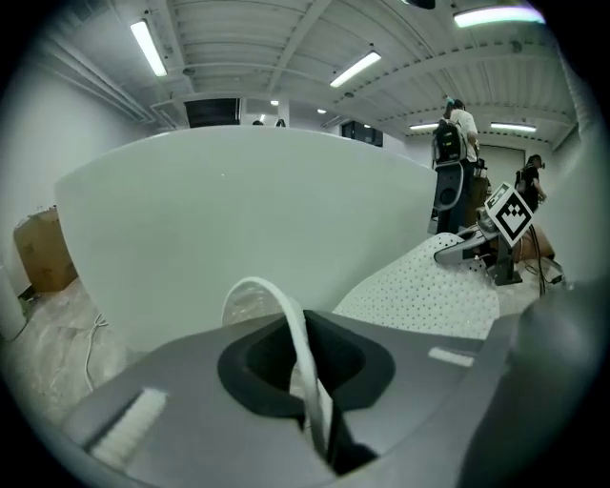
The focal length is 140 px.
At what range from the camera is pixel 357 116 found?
3.575 m

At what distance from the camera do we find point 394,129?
422.2 centimetres

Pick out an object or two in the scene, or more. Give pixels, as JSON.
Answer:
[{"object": "mat", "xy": [430, 292]}]

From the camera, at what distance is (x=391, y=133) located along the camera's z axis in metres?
4.335

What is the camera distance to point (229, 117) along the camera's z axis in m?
3.015

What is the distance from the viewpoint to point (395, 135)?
14.574 feet

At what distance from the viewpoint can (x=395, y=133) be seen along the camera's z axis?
4391 mm

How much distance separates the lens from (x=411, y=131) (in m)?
4.030

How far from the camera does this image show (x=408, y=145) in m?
4.718
